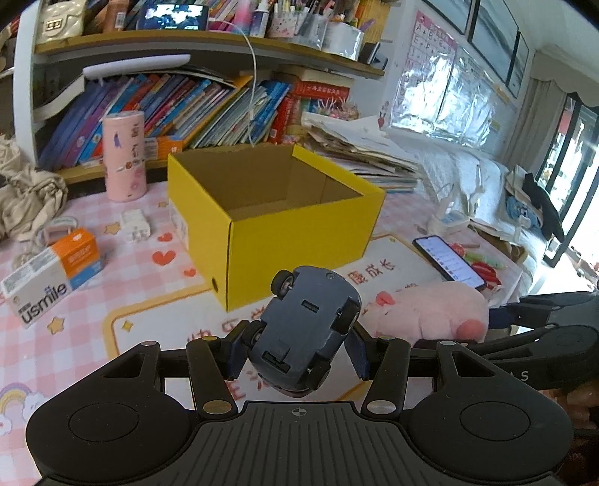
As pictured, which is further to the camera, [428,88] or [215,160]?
[428,88]

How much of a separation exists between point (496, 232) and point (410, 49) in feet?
3.500

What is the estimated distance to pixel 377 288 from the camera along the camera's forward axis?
1.305 feet

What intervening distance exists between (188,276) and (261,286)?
0.331ft

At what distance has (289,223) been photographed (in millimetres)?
291

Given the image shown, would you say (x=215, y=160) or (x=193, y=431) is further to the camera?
(x=215, y=160)

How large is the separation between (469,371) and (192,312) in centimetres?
28.6

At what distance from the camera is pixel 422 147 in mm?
1275

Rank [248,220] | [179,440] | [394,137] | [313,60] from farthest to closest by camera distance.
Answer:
[394,137] > [313,60] > [248,220] > [179,440]

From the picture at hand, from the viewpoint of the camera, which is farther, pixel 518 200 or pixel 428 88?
pixel 518 200

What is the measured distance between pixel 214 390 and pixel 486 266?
0.621 meters

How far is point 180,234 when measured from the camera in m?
0.386

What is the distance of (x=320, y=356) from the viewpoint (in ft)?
0.376

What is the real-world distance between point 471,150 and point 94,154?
250.5 centimetres

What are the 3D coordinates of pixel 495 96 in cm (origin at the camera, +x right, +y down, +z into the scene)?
(177.5, -147.7, 176.9)

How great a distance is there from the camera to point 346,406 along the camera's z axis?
60 millimetres

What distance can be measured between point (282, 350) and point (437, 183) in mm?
1452

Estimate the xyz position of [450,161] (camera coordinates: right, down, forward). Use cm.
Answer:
(87.6, -56.8, 140.3)

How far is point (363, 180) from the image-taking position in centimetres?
40.0

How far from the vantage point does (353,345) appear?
116 mm

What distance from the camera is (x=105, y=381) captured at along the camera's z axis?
2.34 inches

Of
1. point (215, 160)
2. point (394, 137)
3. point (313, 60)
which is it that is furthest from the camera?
point (394, 137)

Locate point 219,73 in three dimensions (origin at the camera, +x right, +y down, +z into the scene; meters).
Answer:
(-0.205, -0.469, 0.576)
